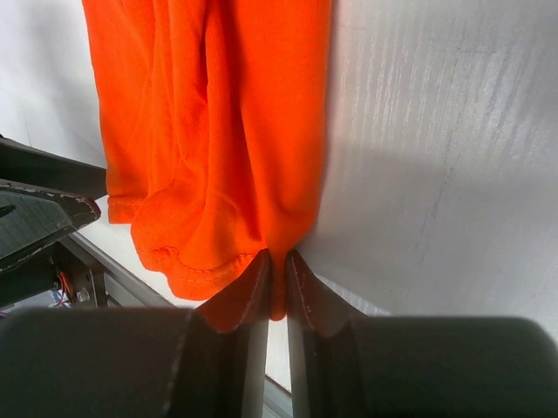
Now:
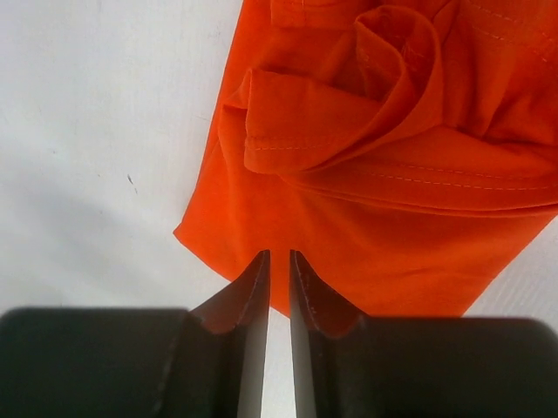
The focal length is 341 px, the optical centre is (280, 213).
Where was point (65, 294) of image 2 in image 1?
[27, 107]
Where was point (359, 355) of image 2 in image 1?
on the gripper
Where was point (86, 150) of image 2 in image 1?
out of view
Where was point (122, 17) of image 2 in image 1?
out of view
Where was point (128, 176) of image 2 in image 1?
out of view
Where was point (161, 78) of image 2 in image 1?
out of view
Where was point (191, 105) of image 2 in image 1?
out of view
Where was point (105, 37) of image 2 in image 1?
out of view
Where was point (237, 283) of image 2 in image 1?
on the gripper
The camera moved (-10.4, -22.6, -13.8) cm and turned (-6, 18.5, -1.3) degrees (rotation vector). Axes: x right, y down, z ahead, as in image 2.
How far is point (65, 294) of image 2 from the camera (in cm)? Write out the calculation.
In image 1: (27, 107)
Lens distortion: small
With the camera's turn undone = (27, 107) rotated by (6, -18.5, 1.3) degrees = (-228, 1)
Disparity in x = -228 - 65 = -293 px
Pixels from centre = -228 - 280 = -508 px
Depth = (focal length * move right - pixels from centre * move ahead) / disparity = (341 * (-10.4) - (-508) * (-13.8)) / (-293) = (-3546.4 - 7010.4) / (-293) = -10556.8 / (-293) = 36.0 cm
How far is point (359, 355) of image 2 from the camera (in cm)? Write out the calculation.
In image 1: it moves with the camera, so can't triangulate
Estimated depth: about 3.5 cm
